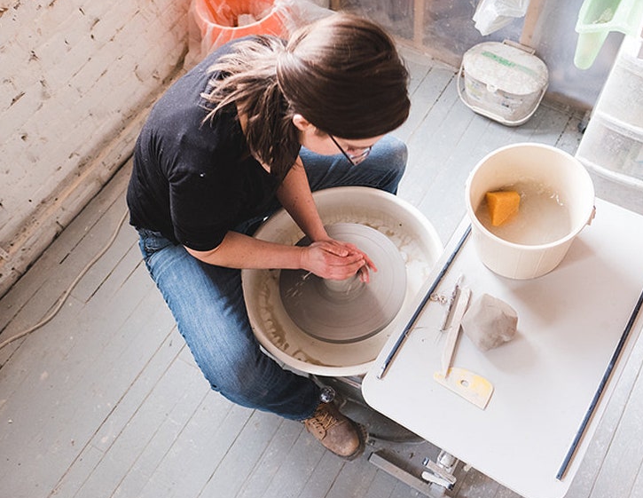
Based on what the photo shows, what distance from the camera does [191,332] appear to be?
4.40 ft

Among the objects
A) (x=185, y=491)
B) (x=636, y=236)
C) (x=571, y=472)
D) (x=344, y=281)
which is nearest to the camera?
(x=571, y=472)

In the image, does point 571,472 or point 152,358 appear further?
point 152,358

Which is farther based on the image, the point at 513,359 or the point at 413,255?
the point at 413,255

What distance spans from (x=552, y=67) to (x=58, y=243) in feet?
5.76

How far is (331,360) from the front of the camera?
1.37m

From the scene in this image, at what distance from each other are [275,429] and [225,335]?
490mm

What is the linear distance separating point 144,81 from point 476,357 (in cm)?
161

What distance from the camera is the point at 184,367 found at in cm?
180

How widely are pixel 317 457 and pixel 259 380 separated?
0.42m

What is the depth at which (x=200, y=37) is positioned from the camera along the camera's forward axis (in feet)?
7.18

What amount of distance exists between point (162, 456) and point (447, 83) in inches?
61.7

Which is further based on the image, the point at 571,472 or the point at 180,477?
the point at 180,477

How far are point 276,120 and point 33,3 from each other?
106 cm

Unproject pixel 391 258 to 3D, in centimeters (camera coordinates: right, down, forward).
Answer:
(16, 2, 136)

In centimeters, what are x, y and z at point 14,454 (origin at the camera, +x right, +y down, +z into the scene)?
(-87, 58, 172)

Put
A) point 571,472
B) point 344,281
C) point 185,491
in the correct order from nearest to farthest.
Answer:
point 571,472 < point 344,281 < point 185,491

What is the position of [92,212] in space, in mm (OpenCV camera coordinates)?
(-783, -124, 2081)

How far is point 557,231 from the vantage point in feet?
3.54

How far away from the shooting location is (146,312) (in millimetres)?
1890

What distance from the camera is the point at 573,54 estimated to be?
1954mm

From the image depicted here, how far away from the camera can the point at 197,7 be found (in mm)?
2056

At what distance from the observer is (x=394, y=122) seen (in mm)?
942
